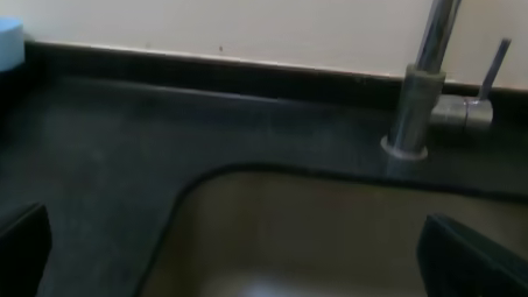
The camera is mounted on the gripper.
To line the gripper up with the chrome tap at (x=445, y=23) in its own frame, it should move 0.188 meters to the right and 0.033 meters down.
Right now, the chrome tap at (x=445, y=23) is 0.335 meters from the gripper tips.
